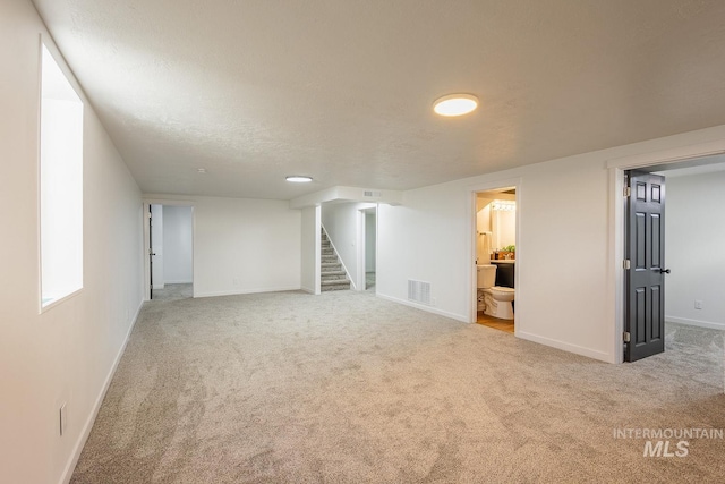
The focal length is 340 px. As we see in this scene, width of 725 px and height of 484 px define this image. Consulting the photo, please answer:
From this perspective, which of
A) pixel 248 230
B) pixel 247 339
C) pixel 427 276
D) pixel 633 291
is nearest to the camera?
pixel 633 291

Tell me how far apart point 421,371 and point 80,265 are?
275cm

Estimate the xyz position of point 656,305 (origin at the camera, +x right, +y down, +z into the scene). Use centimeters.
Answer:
(325, 70, 373)

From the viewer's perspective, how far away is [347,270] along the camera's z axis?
8.73 meters

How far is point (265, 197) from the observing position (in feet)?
25.1

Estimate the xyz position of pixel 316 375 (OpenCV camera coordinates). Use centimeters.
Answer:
(-42, 121, 307)

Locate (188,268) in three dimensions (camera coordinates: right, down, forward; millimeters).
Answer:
(-4862, 728, 9453)

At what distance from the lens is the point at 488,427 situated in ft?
7.30

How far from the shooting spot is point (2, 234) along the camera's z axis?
1143 mm

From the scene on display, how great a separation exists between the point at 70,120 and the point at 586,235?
14.9ft

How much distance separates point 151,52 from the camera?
5.56ft

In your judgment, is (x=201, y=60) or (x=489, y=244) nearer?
(x=201, y=60)

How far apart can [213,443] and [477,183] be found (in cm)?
433

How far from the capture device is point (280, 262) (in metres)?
8.11

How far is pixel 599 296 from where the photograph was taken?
11.6ft

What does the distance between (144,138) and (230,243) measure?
15.2 feet

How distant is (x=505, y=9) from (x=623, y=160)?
2.79 meters

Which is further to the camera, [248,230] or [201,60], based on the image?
[248,230]

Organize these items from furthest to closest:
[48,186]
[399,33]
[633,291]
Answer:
[633,291] → [48,186] → [399,33]

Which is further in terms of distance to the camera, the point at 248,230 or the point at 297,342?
the point at 248,230

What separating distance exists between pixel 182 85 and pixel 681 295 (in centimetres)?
681

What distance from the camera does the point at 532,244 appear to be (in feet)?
13.7

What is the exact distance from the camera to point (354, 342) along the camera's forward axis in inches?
159
